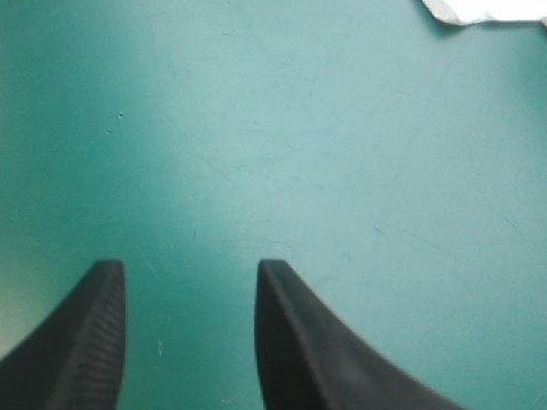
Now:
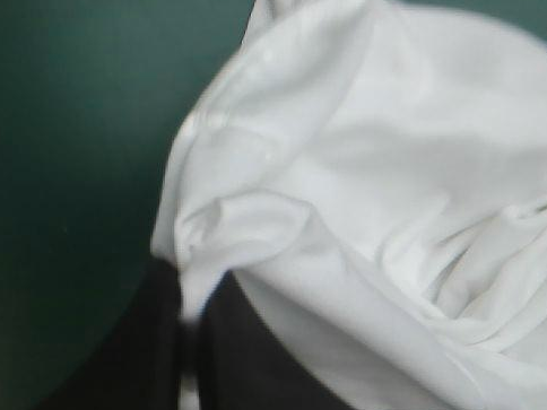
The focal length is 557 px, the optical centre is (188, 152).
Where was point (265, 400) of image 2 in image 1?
on the gripper
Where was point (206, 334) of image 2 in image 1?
on the gripper
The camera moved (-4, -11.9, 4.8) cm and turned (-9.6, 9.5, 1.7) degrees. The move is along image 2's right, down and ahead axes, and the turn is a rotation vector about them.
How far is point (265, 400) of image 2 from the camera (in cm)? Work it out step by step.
Same point in image 1: it moves with the camera, so can't triangulate
Depth ≈ 6.9 cm
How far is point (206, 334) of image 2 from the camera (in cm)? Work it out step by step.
Same point in image 1: it moves with the camera, so can't triangulate
Depth ≈ 9.1 cm
